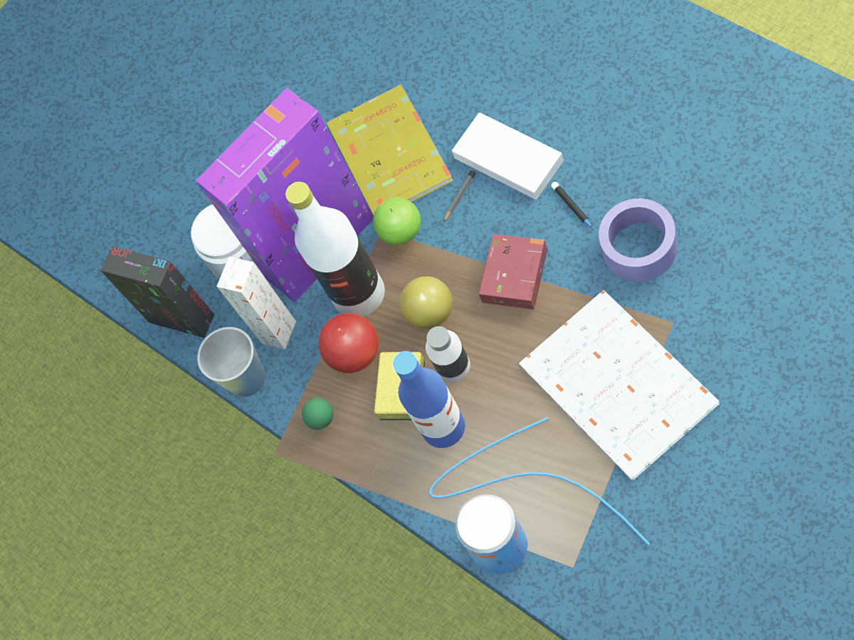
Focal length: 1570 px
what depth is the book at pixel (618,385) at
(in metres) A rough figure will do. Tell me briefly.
Depth: 2.1 metres.

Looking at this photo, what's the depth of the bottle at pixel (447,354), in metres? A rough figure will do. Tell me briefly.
Approximately 2.0 metres.

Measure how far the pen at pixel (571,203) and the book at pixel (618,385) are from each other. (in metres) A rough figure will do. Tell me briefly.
0.3 metres or so.

